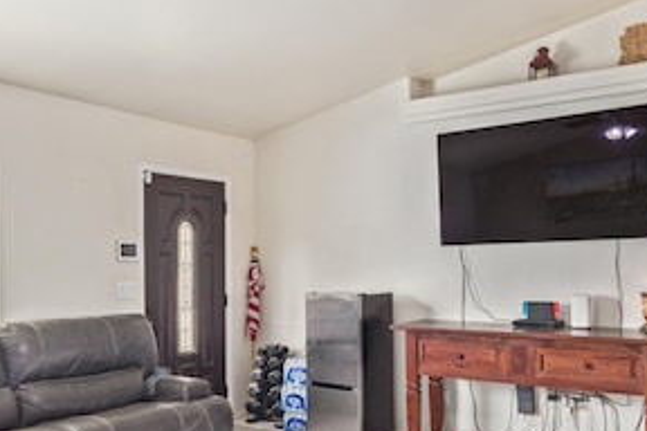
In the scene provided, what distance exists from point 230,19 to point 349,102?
1.84 metres

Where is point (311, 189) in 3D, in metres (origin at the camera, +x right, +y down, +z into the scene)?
(-0.12, -0.21, 5.67)

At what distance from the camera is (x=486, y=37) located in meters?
4.58

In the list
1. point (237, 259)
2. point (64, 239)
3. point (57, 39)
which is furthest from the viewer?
point (237, 259)

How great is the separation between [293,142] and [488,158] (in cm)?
185

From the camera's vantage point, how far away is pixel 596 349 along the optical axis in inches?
151

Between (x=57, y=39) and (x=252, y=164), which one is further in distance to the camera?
(x=252, y=164)

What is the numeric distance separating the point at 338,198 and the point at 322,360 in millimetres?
1371

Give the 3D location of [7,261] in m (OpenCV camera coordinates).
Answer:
(-1.97, 0.29, 4.05)

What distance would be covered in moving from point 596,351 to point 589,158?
118 cm

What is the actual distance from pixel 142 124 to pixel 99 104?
421mm

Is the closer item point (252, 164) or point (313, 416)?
point (313, 416)

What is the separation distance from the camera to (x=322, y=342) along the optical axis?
4808mm

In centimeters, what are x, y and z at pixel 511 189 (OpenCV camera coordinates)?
(121, -16, 448)

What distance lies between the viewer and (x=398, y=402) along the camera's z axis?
506cm

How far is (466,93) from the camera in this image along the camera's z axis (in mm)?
4798

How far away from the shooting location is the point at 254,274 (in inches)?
228

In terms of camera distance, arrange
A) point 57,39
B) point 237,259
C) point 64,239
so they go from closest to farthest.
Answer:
1. point 57,39
2. point 64,239
3. point 237,259

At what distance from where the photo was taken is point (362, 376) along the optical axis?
15.3 ft

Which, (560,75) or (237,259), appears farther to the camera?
(237,259)

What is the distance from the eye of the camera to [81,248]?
4.51 meters

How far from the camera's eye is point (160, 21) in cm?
368

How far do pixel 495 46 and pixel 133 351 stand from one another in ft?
10.4
